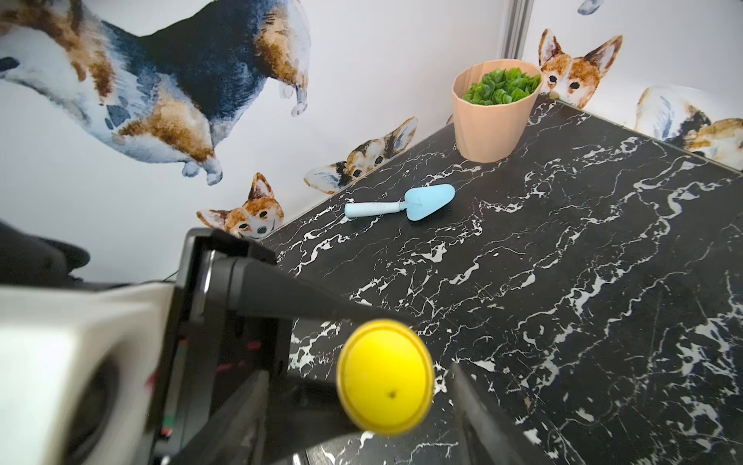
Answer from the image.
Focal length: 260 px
Input: How far do I need to slide sideways to line up with the lid located at <385, 376>?
Output: 8 millimetres to the right.
Input: Checking: how far is the lid located at <385, 376> from my camera right now?
Output: 86 millimetres.
